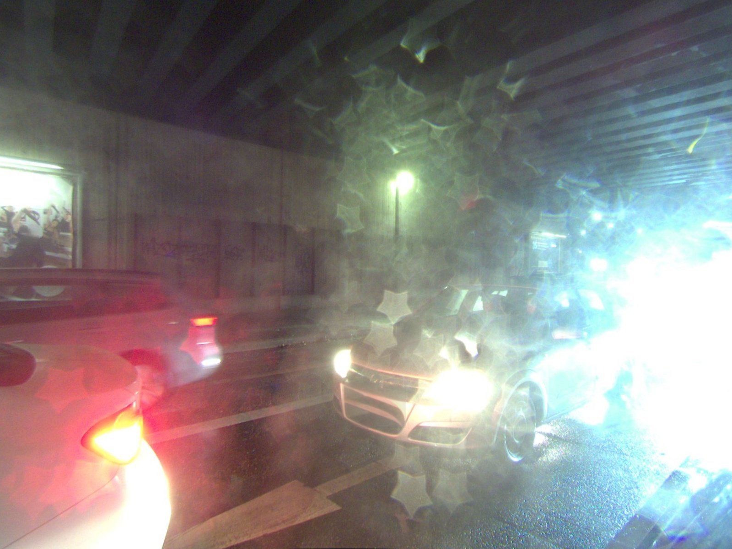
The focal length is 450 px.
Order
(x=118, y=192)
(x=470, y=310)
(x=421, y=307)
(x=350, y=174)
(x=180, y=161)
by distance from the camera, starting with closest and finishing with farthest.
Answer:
1. (x=421, y=307)
2. (x=470, y=310)
3. (x=118, y=192)
4. (x=180, y=161)
5. (x=350, y=174)

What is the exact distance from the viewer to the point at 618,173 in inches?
722

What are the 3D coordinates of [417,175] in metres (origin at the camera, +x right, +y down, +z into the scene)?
(2.15, -4.05, 19.43)

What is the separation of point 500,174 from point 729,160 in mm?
7509

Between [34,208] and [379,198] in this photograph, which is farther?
[379,198]

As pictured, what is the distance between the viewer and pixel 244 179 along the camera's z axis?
40.1ft

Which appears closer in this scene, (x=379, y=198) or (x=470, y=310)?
(x=470, y=310)

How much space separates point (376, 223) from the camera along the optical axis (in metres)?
16.0

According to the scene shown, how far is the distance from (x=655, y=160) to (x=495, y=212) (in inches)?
266

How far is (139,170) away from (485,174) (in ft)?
45.7

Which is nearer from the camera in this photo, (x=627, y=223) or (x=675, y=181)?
(x=675, y=181)

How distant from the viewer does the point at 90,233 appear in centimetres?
960

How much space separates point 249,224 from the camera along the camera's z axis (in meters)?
12.4

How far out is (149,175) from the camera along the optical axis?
1044 centimetres

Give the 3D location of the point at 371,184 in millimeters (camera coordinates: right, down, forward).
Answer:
(182, -3006, 15735)

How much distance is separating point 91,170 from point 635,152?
15.7 metres

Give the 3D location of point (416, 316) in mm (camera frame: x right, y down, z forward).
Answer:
(551, 444, 5009)

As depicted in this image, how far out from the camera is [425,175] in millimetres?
19141

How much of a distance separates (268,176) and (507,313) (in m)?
9.19

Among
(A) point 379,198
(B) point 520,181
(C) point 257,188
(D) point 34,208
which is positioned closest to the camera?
(D) point 34,208

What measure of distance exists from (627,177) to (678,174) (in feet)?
5.62

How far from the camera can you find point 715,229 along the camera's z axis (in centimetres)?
7573

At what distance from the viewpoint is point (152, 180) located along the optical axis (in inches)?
414
